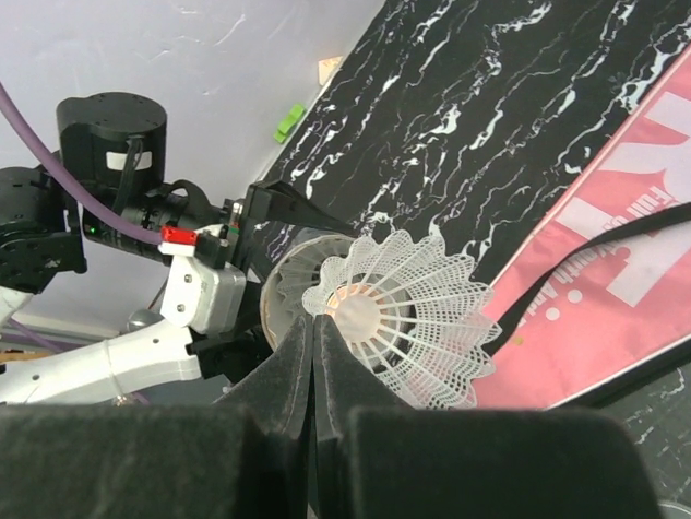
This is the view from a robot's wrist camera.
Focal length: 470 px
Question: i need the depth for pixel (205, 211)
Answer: Looks like 0.345 m.

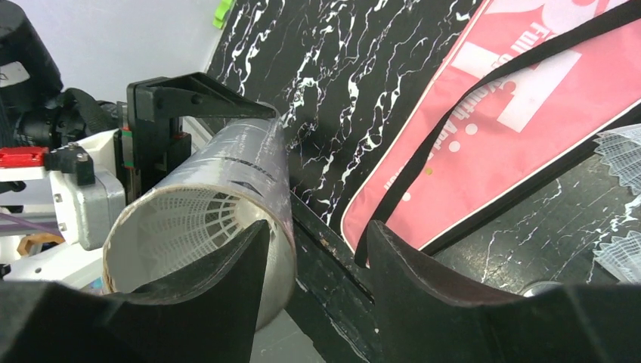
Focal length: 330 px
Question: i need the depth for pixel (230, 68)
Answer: Looks like 0.593 m.

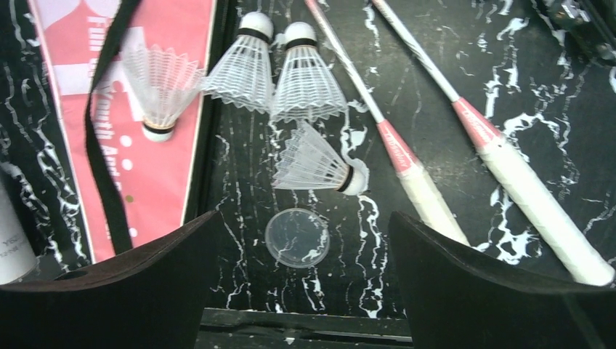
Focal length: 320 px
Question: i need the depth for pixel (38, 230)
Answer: Looks like 0.376 m.

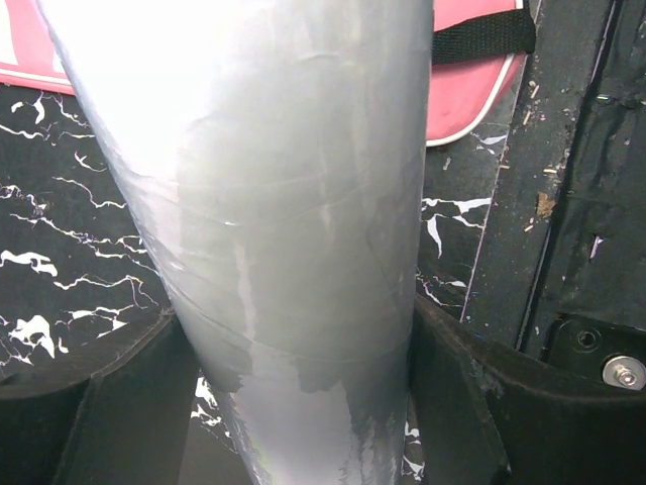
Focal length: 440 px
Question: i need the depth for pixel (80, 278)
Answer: Looks like 0.304 m.

